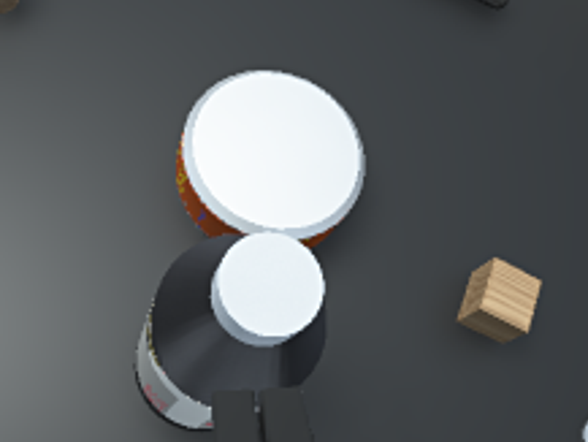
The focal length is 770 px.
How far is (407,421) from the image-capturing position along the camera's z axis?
0.353 meters

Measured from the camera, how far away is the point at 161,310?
0.241 meters

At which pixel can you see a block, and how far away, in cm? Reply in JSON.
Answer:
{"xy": [499, 302], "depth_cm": 35.6}

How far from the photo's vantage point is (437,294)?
380mm

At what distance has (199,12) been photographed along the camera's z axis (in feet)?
1.322

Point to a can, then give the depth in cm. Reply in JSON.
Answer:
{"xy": [269, 158], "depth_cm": 34.3}

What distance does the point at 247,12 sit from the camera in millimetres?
411

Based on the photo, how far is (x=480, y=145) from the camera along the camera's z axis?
419mm

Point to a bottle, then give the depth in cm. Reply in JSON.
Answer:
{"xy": [228, 340], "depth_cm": 22.4}
